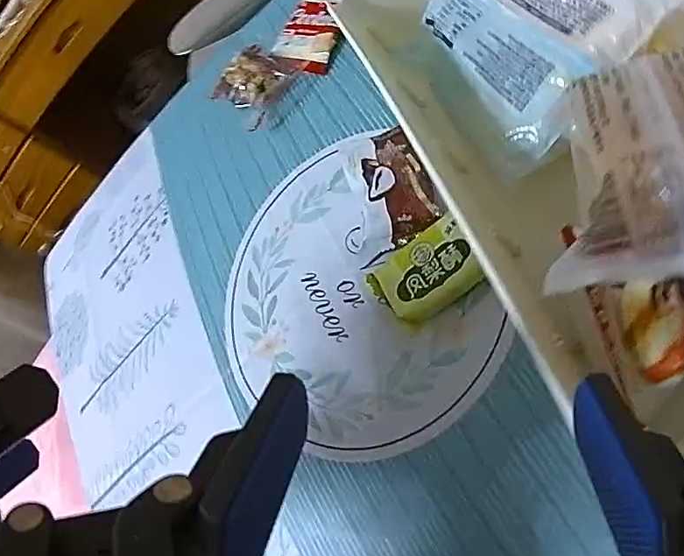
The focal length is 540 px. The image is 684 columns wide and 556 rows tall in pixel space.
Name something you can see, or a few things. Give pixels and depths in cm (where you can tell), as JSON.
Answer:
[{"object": "nut bar packet", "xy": [255, 79], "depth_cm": 39.1}, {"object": "brown-and-clear packet", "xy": [404, 184]}, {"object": "white bin", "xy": [430, 131]}, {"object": "green snack packet", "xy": [426, 285], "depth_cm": 27.2}, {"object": "red-and-white packet", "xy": [312, 39], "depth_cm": 38.9}]

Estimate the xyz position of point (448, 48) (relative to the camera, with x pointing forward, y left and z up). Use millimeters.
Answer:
(279, -57, 130)

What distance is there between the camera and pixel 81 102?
1.320m

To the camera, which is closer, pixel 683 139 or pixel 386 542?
pixel 683 139

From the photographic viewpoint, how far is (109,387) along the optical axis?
1.397 ft

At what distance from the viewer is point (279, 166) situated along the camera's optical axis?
38.1 cm

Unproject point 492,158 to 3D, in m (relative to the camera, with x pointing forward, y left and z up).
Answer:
(0.266, -0.078, 0.062)

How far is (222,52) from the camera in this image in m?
0.479

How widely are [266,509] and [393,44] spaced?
30.3 centimetres

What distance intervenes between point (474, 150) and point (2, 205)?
1.300 m

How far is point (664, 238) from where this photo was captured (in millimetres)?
146

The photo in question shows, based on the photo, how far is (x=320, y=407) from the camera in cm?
30.6

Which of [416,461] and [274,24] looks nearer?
[416,461]

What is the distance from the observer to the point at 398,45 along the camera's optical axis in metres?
0.324

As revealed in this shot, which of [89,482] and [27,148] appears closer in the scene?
[89,482]

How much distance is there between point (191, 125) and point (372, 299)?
0.879ft

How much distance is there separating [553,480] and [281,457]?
6.89 inches

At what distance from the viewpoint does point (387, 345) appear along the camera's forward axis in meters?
0.293
